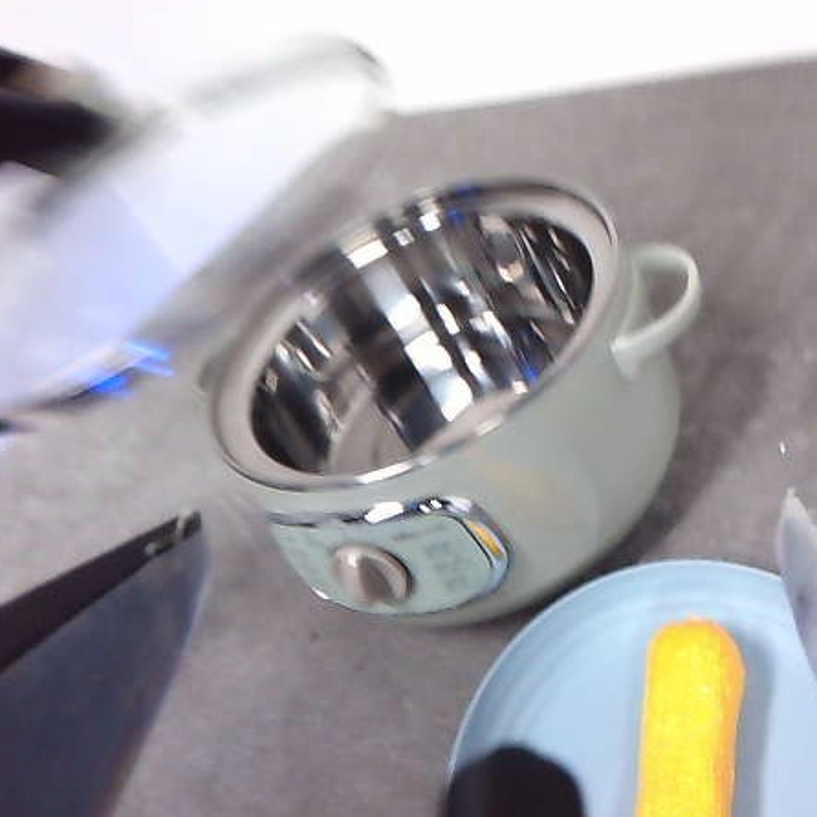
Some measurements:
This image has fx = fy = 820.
(1) Tell me the horizontal and vertical moves to align the end effector with the plate seen at (561, 697). Report lengths in cm. No need to be exact.
Solution: right by 3, down by 21
(2) Gripper needs to face the yellow-orange corn. What's the shift across and up/down, in cm? No need to be exact.
Solution: right by 8, down by 16
(3) Is the lid seen at (55, 290) less than 45 centimeters away from the gripper tips or not? Write 1 for yes and 0 for no.
Solution: 1
